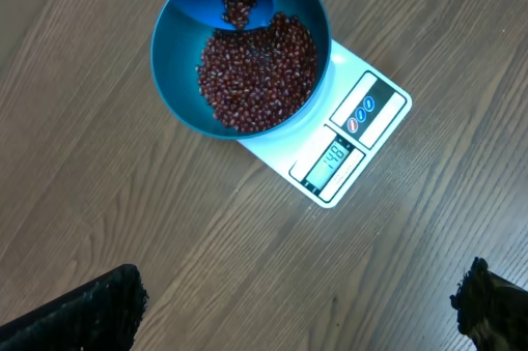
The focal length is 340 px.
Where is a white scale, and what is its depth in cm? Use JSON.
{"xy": [320, 150], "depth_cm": 36.4}
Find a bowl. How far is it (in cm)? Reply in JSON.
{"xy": [181, 34], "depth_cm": 33.4}
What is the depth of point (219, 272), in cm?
39.0
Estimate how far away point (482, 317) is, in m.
0.089
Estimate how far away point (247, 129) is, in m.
0.337
